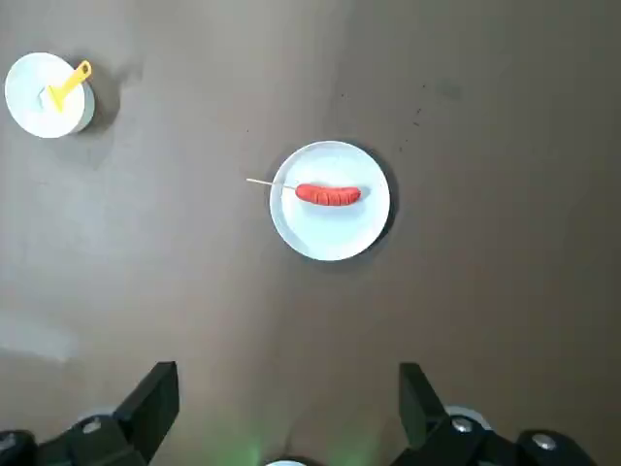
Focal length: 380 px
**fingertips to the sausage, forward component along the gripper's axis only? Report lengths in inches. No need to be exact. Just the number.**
17

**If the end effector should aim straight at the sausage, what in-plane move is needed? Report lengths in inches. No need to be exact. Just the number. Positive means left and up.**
0, 3

